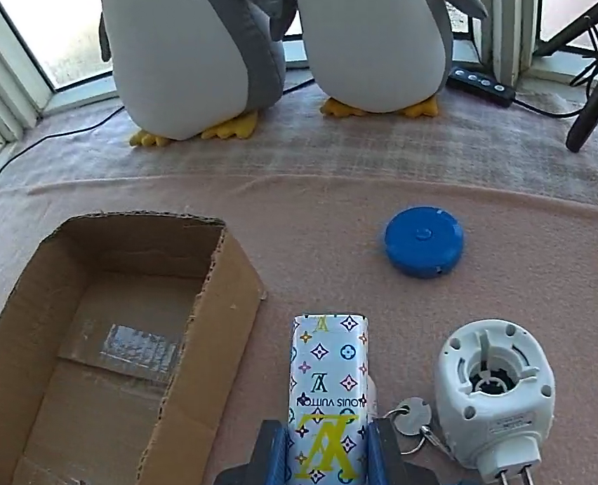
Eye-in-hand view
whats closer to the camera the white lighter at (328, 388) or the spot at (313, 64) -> The white lighter at (328, 388), I think.
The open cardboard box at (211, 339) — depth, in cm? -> Somewhere near 21.2 centimetres.
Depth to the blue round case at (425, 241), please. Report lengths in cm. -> I'd estimate 25.7 centimetres.
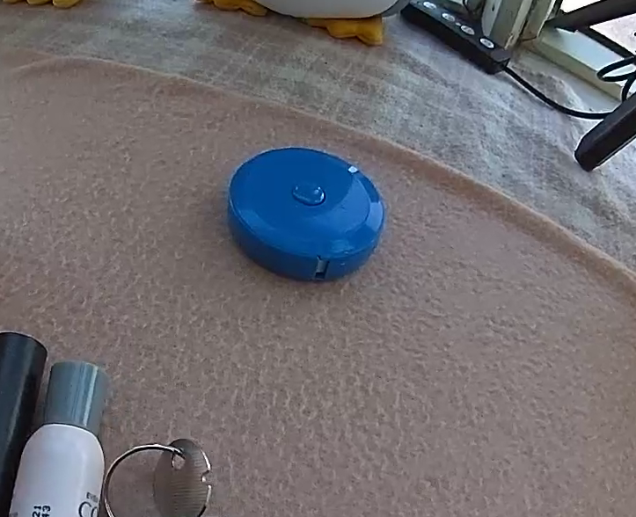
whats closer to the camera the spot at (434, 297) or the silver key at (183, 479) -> The silver key at (183, 479), I think.
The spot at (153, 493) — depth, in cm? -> Somewhere near 11.5 centimetres.
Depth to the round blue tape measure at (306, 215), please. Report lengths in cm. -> I'd estimate 16.6 centimetres.
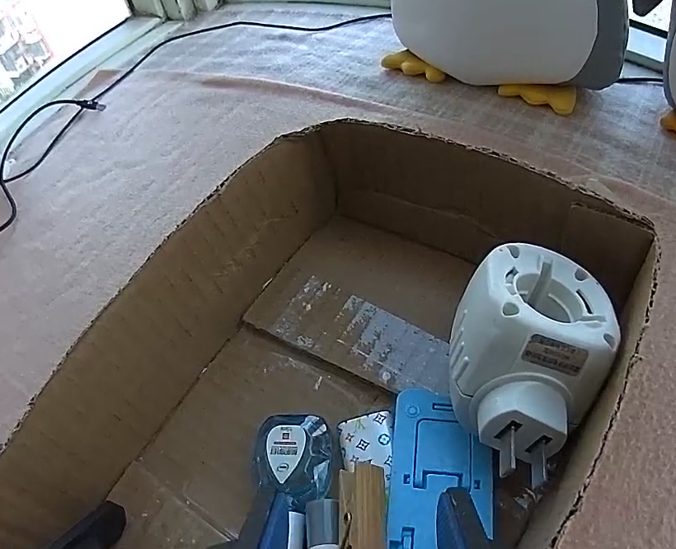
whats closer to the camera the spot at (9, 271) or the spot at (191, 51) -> The spot at (9, 271), I think.
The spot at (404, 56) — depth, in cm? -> Somewhere near 37.8 centimetres.
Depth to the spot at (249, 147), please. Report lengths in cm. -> I'd estimate 34.1 centimetres.
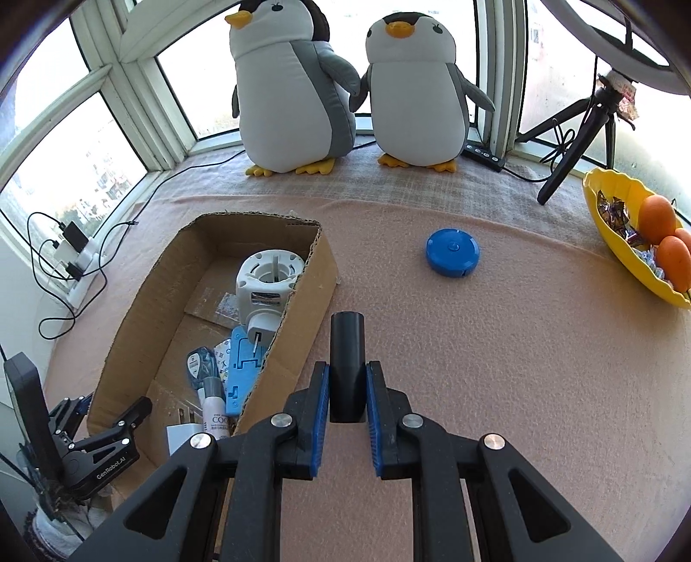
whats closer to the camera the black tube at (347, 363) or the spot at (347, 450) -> The black tube at (347, 363), I think.
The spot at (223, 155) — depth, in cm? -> Somewhere near 46.0 centimetres.
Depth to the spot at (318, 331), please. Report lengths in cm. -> I'd estimate 21.7 centimetres.
